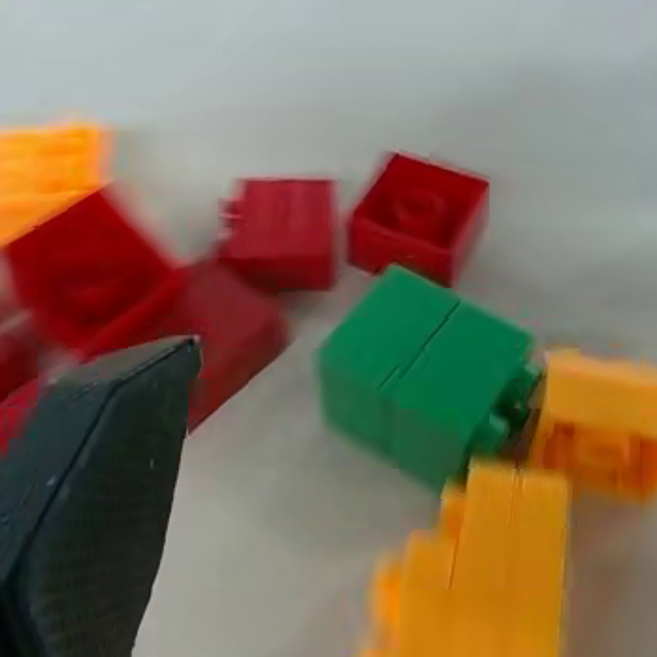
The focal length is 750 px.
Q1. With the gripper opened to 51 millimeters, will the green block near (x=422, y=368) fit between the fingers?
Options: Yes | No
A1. Yes

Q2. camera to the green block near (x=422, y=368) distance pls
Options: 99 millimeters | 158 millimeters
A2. 158 millimeters

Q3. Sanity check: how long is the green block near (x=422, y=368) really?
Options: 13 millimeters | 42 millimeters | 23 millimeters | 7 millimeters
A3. 42 millimeters

